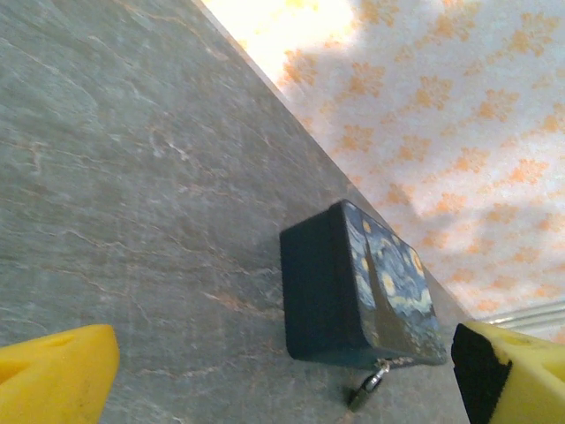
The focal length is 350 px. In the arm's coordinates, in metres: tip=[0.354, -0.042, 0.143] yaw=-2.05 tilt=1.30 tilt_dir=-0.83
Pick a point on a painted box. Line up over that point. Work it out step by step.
Painted box: at (353, 291)
Spot straight below the gripper: (67, 401)
Error right in the image ≈ 0.146 m
Error up in the image ≈ 0.085 m
Image right, in the arm's axes = (cos(yaw), sin(yaw)) = (cos(-2.05), sin(-2.05)) = (-0.461, -0.887)
Image up, in the arm's axes = (-sin(yaw), cos(yaw)) = (0.887, -0.461)
Move = error right * image right + error up * image up = 0.146 * (-0.461, -0.887) + 0.085 * (0.887, -0.461) = (0.008, -0.169) m
Goal = tip + move = (0.354, -0.042) + (0.008, -0.169) = (0.362, -0.211) m
Distance to move = sqrt(0.008^2 + (-0.169)^2) = 0.169 m
Lined up already (within 0.02 m)? 0.169 >= 0.02, so no
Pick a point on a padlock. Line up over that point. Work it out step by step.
Padlock: at (369, 389)
Spot straight below the gripper: (67, 401)
Error right in the image ≈ 0.236 m
Error up in the image ≈ 0.039 m
Image right, in the arm's axes = (cos(yaw), sin(yaw)) = (cos(-2.05), sin(-2.05)) = (-0.461, -0.887)
Image up, in the arm's axes = (-sin(yaw), cos(yaw)) = (0.887, -0.461)
Move = error right * image right + error up * image up = 0.236 * (-0.461, -0.887) + 0.039 * (0.887, -0.461) = (-0.074, -0.227) m
Goal = tip + move = (0.354, -0.042) + (-0.074, -0.227) = (0.280, -0.269) m
Distance to move = sqrt((-0.074)^2 + (-0.227)^2) = 0.239 m
Lined up already (within 0.02 m)? 0.239 >= 0.02, so no
